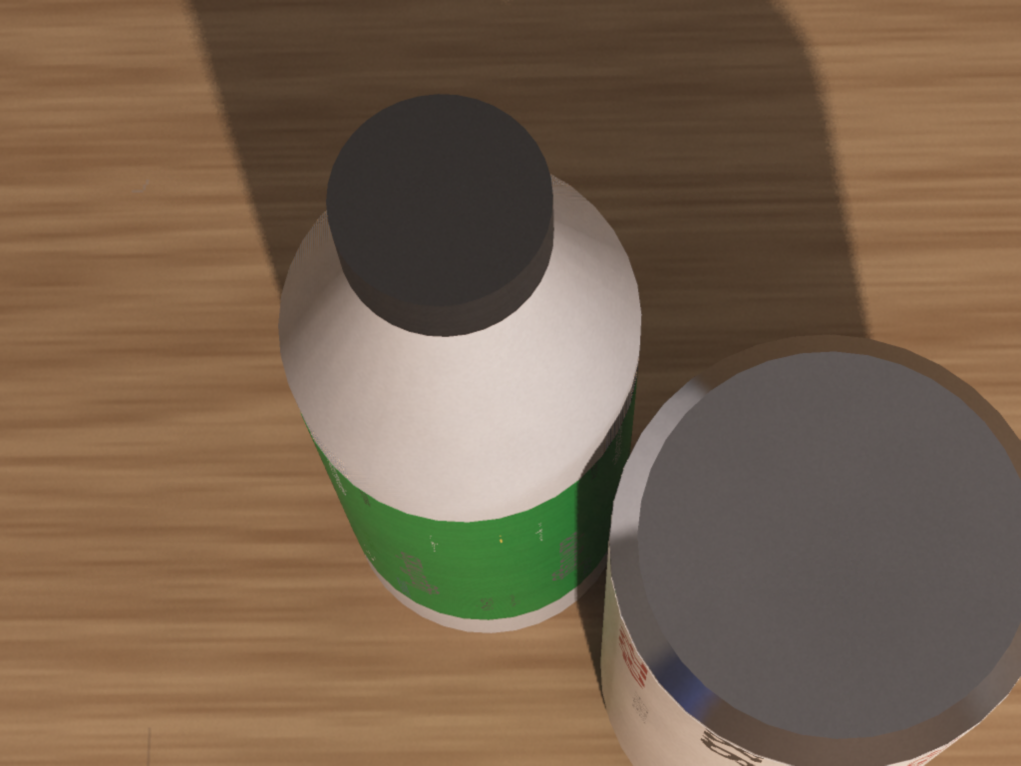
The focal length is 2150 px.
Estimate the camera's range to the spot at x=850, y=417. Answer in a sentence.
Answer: Its depth is about 12.6 inches.
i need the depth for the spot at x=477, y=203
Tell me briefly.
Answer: 11.2 inches from the camera.
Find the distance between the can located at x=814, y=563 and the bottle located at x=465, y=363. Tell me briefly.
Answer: About 2.4 inches.
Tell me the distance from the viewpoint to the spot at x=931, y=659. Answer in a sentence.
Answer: That's 12.2 inches.
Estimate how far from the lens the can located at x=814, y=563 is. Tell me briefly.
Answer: Approximately 12.4 inches.
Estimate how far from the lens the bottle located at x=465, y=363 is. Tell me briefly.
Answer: Close to 11.9 inches.
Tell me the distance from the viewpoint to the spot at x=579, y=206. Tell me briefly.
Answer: Somewhere near 12.9 inches.
